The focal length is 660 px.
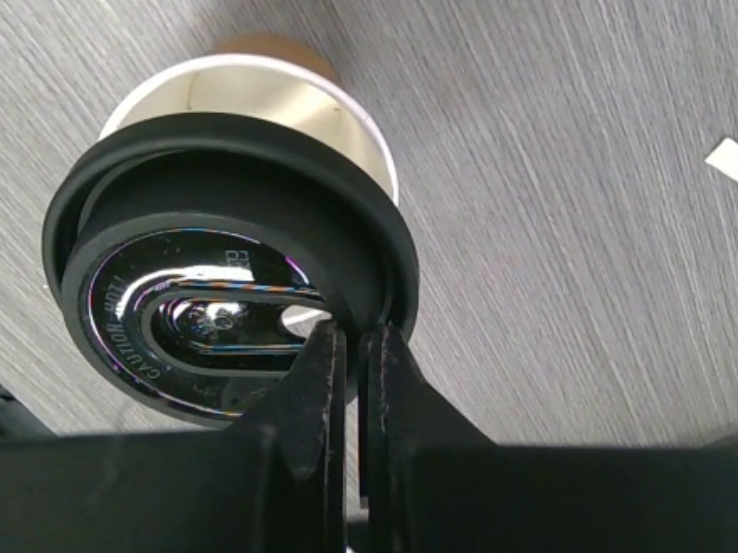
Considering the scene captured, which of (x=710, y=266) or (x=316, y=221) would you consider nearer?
(x=316, y=221)

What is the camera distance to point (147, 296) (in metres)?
0.14

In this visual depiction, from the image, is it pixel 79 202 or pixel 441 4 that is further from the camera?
pixel 441 4

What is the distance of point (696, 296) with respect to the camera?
343 mm

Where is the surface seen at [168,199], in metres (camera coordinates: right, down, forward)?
(-0.038, -0.015, 0.124)

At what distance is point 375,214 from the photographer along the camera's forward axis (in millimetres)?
135

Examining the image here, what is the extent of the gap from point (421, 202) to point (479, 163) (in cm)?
3.2

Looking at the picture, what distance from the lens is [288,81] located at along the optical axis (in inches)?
6.69

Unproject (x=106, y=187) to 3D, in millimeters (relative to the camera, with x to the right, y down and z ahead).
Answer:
(-54, -18, 134)

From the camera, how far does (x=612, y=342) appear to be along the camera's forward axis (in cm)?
35.5

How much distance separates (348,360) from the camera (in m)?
0.14

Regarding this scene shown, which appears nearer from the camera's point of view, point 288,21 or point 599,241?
point 288,21

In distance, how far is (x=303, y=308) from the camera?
143 mm

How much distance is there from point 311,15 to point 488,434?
21.2cm

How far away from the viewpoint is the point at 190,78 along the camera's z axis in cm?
16.9

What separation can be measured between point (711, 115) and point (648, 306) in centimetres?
10.4

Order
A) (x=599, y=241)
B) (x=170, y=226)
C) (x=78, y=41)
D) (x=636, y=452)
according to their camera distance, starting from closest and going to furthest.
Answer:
(x=636, y=452)
(x=170, y=226)
(x=78, y=41)
(x=599, y=241)

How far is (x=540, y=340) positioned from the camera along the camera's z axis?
35.0 centimetres

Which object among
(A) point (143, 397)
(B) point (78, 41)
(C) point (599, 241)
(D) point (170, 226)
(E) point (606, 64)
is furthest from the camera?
(C) point (599, 241)

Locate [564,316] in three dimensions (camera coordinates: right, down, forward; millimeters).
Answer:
(102, 21, 343)

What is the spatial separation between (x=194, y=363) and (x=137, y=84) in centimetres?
15.5

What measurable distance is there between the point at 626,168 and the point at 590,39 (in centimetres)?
6.5

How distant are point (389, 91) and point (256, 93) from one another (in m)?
0.12
